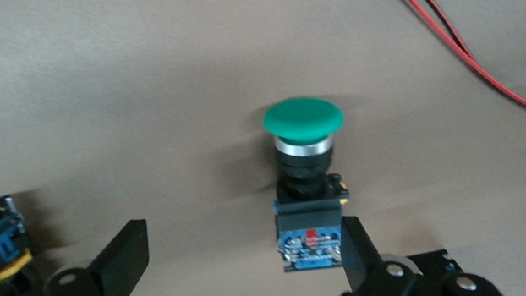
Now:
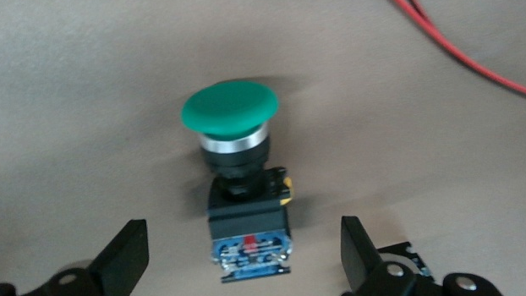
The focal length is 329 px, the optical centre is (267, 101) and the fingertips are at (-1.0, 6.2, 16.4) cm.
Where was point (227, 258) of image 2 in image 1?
[290, 249]
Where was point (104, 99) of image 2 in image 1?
[192, 107]
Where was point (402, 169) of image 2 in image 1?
[441, 181]
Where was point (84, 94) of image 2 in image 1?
[173, 104]
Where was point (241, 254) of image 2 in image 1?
[303, 246]
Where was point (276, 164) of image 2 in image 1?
[335, 170]
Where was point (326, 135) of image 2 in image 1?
[377, 147]
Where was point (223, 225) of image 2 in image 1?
[288, 219]
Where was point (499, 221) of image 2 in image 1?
out of view
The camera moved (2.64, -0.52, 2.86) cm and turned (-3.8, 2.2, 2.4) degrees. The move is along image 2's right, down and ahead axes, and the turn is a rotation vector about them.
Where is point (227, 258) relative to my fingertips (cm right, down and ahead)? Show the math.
In image 1: (290, 249)
Lens distortion: small
With the camera's turn undone = (290, 249) rotated by (3.8, -2.2, -2.4) degrees = (282, 222)
Disparity in x = 282 - 227 = 55 px
Pixels from centre = 282 - 267 = 15 px
Depth = (focal length · move right - pixels from centre · move ahead) / disparity = (329 · 2.64 - 15 · 2.86) / 55 = (868.56 - 42.9) / 55 = 825.66 / 55 = 15.0 cm
Right of the camera = (x - centre x) · depth / focal length = (227 - 267) · 15.0 / 329 = -1.8 cm
Down from the camera = (y - centre y) · depth / focal length = (258 - 101) · 15.0 / 329 = 7.2 cm
From the fingertips = (right, down, depth) - fingertips = (-1.8, 7.2, 15.0) - (-1.0, 6.2, 16.4) = (-0.8, 1.0, -1.4) cm
Between the fingers? yes
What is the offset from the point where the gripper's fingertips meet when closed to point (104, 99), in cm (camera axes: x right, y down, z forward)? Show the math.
In image 1: (192, 107)
Lens distortion: small
With the camera's turn undone = (192, 107) rotated by (3.8, -2.2, -2.4) degrees = (178, 89)
Disparity in x = 178 - 104 = 74 px
Pixels from centre = 178 - 267 = -89 px
Depth = (focal length · move right - pixels from centre · move ahead) / disparity = (329 · 2.64 - (-89) · 2.86) / 74 = (868.56 - (-254.54)) / 74 = 1123.1 / 74 = 15.2 cm
Right of the camera = (x - centre x) · depth / focal length = (104 - 267) · 15.2 / 329 = -7.5 cm
Down from the camera = (y - centre y) · depth / focal length = (99 - 101) · 15.2 / 329 = -0.1 cm
From the fingertips = (right, down, depth) - fingertips = (-7.5, -0.1, 15.2) - (-1.0, 6.2, 16.4) = (-6.5, -6.3, -1.2) cm
Between the fingers? no
